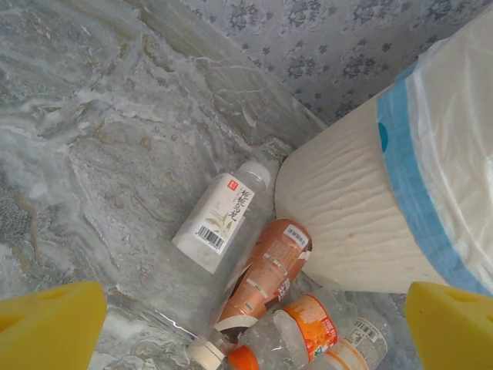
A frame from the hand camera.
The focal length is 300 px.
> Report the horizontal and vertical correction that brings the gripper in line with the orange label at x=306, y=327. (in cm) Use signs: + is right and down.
(+5.5, +19.3)
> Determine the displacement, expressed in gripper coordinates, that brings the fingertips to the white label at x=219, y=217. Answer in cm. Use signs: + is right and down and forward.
(-3.2, +8.1, +17.9)
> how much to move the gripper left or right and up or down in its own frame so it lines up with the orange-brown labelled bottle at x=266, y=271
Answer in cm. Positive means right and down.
(+1.2, +13.2)
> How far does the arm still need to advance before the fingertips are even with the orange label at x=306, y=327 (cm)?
14.7
